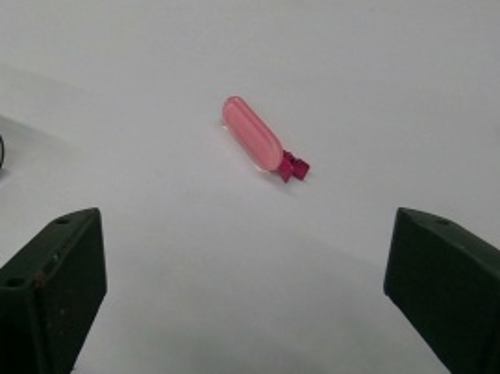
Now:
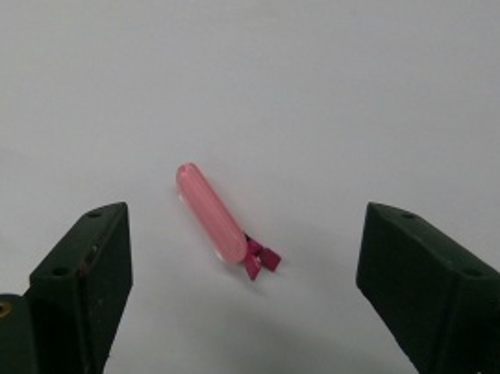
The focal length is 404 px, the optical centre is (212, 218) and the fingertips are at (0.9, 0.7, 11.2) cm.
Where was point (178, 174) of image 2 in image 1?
[224, 107]
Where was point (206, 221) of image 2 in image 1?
[248, 139]
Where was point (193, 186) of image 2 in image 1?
[238, 113]
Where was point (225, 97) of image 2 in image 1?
[263, 59]
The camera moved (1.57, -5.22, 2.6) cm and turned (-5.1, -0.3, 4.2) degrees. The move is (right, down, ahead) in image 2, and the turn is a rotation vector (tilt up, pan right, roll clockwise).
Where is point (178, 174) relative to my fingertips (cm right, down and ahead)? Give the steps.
Match in image 1: (224, 107)
Lens distortion: small
Without the rotation = (224, 107) rotated by (5.1, 0.3, -4.2) degrees = (217, 67)
Disparity in y = 67 - 174 = -107 px
Pixels from centre = 67 - 218 = -151 px
Depth = (focal length * move down - pixels from centre * move ahead) / disparity = (404 * (-5.22) - (-151) * 2.6) / (-107) = (-2108.88 - (-392.6)) / (-107) = -1716.28 / (-107) = 16.0 cm
Right of the camera = (x - centre x) * depth / focal length = (178 - 212) * 16.0 / 404 = -1.3 cm
Down from the camera = (y - centre y) * depth / focal length = (174 - 218) * 16.0 / 404 = -1.7 cm
Offset = (right, down, depth) - fingertips = (-1.3, -1.7, 16.0) - (0.9, 0.7, 11.2) = (-2.2, -2.4, 4.8) cm
Between the fingers? no
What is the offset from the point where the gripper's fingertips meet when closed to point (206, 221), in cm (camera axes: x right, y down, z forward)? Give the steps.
Match in image 1: (248, 139)
Lens distortion: small
Without the rotation = (248, 139) rotated by (5.1, 0.3, -4.2) degrees = (244, 98)
Disparity in y = 98 - 221 = -123 px
Pixels from centre = 98 - 218 = -120 px
Depth = (focal length * move down - pixels from centre * move ahead) / disparity = (404 * (-5.22) - (-120) * 2.6) / (-123) = (-2108.88 - (-312)) / (-123) = -1796.88 / (-123) = 14.6 cm
Right of the camera = (x - centre x) * depth / focal length = (206 - 212) * 14.6 / 404 = -0.2 cm
Down from the camera = (y - centre y) * depth / focal length = (221 - 218) * 14.6 / 404 = 0.1 cm
Offset = (right, down, depth) - fingertips = (-0.2, 0.1, 14.6) - (0.9, 0.7, 11.2) = (-1.1, -0.6, 3.4) cm
Between the fingers? no
